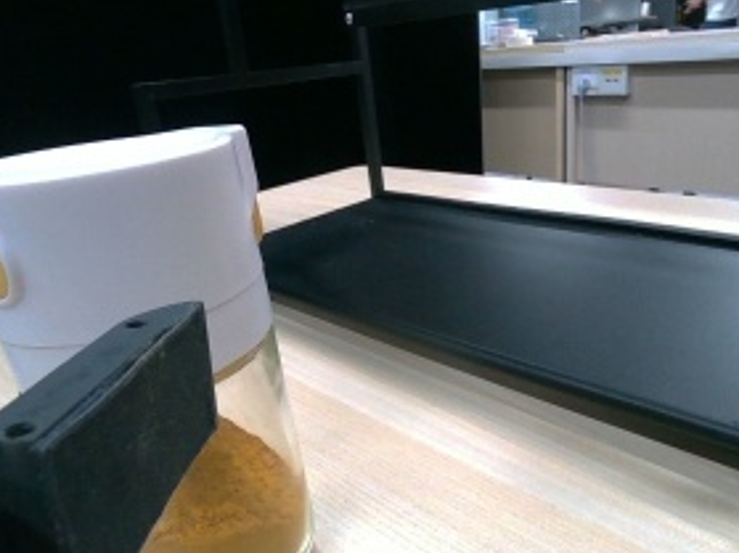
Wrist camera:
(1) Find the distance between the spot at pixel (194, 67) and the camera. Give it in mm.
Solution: 1438 millimetres.
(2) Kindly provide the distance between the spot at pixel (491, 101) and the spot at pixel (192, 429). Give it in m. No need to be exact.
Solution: 1.97 metres.
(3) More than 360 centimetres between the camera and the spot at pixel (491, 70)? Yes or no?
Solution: No.
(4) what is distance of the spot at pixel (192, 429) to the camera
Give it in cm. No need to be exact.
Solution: 9 centimetres.
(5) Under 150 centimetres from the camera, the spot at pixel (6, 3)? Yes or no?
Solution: Yes.
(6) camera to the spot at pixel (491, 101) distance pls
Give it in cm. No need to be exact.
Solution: 191 centimetres.
